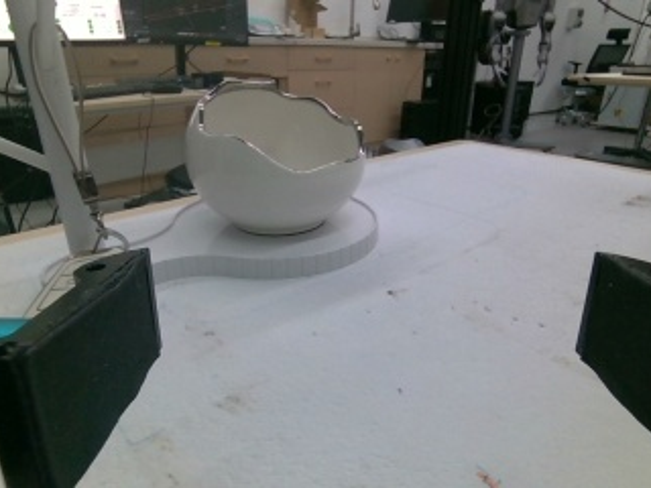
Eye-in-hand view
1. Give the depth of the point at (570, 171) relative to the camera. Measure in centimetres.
59.8cm
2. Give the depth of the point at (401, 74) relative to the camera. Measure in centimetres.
347.9cm
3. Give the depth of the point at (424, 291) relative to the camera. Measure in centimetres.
28.8cm
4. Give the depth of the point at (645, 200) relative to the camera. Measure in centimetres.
48.5cm
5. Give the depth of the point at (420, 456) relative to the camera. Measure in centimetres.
16.5cm
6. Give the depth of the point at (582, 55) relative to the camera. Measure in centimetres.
511.2cm
